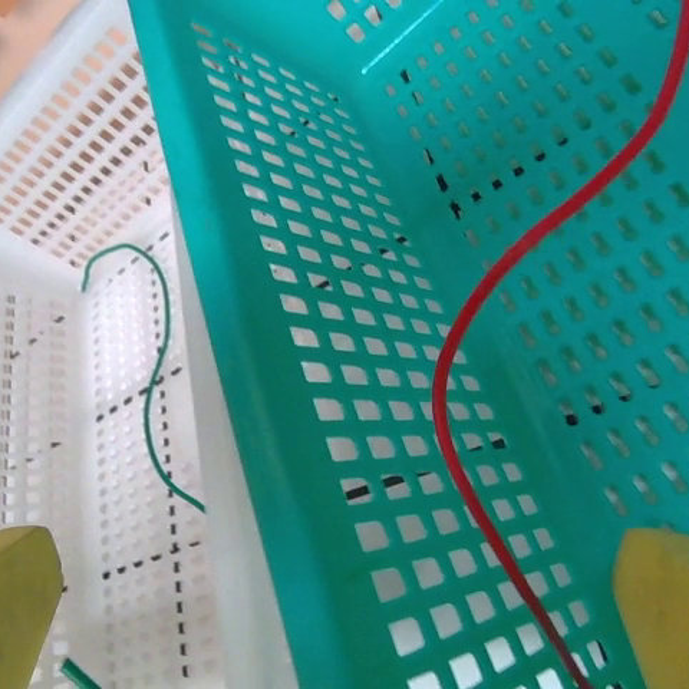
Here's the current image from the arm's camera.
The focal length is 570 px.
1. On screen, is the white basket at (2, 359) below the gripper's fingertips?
No.
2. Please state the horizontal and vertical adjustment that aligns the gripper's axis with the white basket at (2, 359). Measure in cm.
Left by 22.1 cm, down by 10.2 cm.
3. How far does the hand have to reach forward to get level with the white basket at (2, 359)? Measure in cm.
About 26.3 cm.
